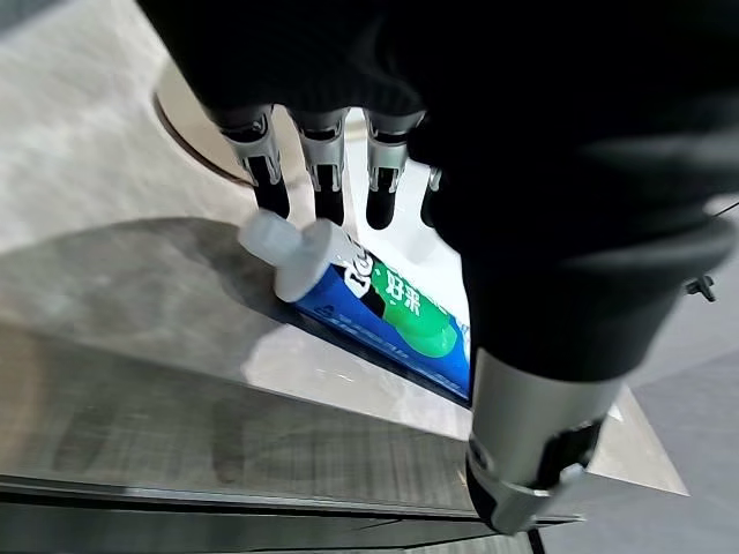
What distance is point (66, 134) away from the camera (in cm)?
13.4

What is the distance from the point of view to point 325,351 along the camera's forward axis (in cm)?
17.4

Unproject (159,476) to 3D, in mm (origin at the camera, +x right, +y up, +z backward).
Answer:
(-100, -82, -168)

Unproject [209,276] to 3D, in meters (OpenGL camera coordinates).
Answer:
(-0.069, 0.009, -0.149)

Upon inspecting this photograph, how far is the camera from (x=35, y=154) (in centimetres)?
12.5

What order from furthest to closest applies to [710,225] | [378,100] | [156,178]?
1. [156,178]
2. [378,100]
3. [710,225]

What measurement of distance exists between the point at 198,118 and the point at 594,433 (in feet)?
0.691

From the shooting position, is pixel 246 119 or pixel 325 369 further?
pixel 325 369

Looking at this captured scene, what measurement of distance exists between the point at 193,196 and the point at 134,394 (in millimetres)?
84

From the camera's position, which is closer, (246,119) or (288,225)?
(246,119)

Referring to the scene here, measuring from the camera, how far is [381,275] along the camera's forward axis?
19.5 centimetres

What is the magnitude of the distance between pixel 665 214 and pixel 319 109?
0.215 feet

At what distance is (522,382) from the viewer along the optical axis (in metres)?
0.070

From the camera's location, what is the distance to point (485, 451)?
94 millimetres

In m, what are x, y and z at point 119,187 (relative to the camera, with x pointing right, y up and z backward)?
(-0.098, 0.042, -0.138)

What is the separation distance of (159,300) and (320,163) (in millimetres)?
92

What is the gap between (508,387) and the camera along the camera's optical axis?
0.074 meters

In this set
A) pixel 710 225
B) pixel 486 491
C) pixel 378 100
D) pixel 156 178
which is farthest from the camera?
pixel 156 178

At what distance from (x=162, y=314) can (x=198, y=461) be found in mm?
79

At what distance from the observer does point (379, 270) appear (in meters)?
0.197

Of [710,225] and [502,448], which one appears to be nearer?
[710,225]

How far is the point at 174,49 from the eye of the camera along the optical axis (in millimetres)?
72

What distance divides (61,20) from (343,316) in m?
0.181
